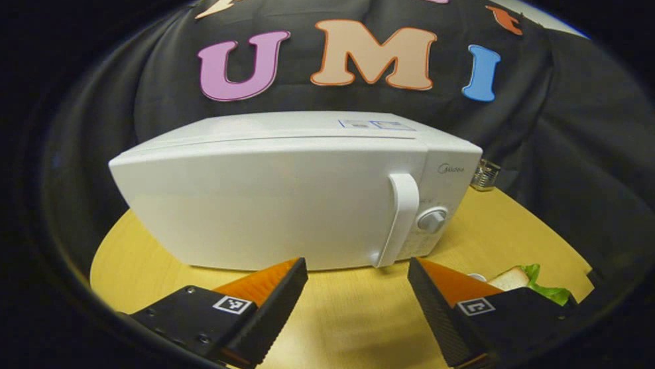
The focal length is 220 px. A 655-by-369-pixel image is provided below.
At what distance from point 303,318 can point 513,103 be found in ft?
2.781

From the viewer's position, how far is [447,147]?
184 millimetres

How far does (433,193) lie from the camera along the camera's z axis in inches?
8.53

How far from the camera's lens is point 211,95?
0.536 meters

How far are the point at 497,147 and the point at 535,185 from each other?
0.282 meters

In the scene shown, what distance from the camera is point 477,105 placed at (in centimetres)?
50.9

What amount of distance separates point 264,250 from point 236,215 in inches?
2.82

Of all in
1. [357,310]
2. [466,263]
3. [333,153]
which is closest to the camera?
[333,153]

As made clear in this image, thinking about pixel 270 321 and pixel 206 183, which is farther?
pixel 206 183

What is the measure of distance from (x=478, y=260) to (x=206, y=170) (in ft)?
1.463

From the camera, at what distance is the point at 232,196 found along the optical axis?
195mm

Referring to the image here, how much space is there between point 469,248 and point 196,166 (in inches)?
18.02

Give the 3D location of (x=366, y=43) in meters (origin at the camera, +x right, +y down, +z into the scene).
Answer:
(0.089, -0.434, 0.448)

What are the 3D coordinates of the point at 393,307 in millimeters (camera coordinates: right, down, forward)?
(85, 195, 237)

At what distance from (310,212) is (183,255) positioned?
0.226 meters

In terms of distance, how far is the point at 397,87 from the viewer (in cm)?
51.7

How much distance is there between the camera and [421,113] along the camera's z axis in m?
0.560

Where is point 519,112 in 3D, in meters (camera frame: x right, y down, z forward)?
(0.631, -0.286, 0.452)

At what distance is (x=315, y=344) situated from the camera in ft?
0.622

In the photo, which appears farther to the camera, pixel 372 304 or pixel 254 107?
pixel 254 107

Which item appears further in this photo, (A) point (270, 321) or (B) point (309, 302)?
(B) point (309, 302)

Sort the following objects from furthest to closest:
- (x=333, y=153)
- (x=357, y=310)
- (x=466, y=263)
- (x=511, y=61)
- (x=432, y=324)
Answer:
1. (x=511, y=61)
2. (x=466, y=263)
3. (x=357, y=310)
4. (x=333, y=153)
5. (x=432, y=324)

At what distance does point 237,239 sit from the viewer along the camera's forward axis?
23.5 cm
